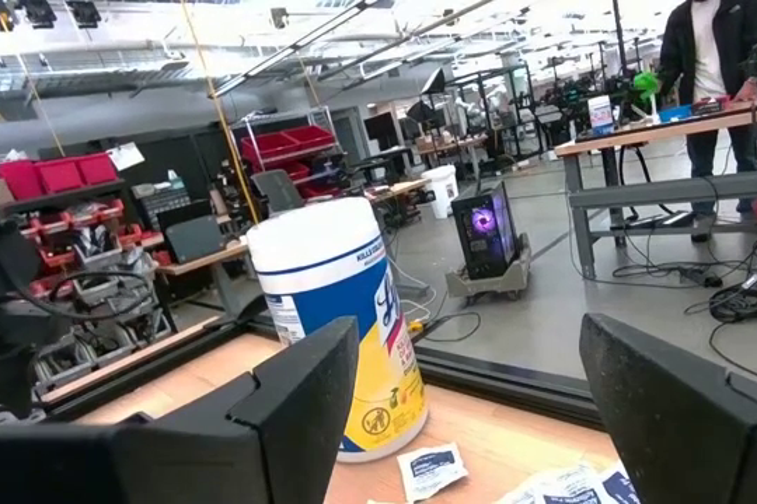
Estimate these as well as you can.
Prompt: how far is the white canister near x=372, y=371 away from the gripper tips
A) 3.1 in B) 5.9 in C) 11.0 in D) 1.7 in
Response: C)

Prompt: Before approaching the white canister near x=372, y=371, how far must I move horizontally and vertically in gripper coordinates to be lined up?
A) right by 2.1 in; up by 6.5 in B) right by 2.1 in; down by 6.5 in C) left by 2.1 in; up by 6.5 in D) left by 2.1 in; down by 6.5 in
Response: D)

